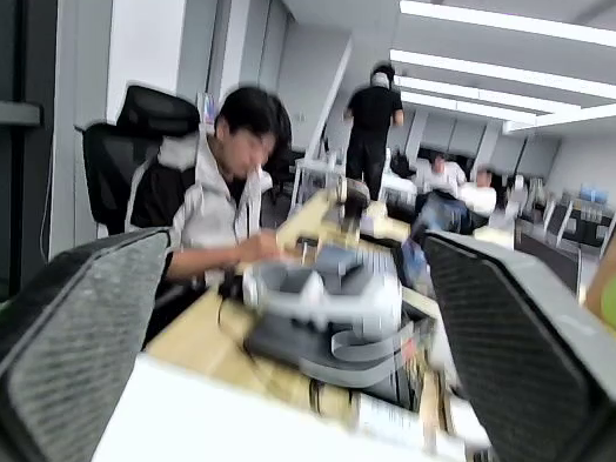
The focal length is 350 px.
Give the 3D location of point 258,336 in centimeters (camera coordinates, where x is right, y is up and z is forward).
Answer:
(-8.0, -16.9, 56.7)

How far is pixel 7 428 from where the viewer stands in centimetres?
4.7

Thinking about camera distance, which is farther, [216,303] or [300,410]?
[216,303]

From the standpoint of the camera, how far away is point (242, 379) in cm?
50.3

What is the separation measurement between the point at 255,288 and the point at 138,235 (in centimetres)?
57.2

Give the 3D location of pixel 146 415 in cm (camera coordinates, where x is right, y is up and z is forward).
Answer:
(-18.2, -20.7, 39.7)

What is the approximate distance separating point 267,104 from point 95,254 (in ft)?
3.171

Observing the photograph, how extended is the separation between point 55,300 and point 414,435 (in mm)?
481

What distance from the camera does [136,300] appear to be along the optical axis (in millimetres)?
79

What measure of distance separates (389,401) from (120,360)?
50.5 centimetres

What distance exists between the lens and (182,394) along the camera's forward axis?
0.437 m

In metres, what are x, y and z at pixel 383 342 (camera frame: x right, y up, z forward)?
(0.131, -0.193, 0.622)

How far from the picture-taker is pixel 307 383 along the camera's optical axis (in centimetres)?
52.1

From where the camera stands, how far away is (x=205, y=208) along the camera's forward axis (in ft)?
3.201

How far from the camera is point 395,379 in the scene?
21.47 inches

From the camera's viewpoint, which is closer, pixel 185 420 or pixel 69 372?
pixel 69 372

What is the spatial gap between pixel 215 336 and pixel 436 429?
35.2 centimetres

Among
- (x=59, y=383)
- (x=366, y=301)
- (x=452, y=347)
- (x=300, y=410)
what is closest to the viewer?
(x=59, y=383)

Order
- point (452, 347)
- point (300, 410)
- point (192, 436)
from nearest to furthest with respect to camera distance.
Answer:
point (452, 347) → point (192, 436) → point (300, 410)

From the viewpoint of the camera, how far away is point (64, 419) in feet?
0.185

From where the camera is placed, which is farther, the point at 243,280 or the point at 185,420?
the point at 243,280

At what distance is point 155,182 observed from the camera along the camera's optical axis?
90.5cm

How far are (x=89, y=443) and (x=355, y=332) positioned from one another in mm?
575
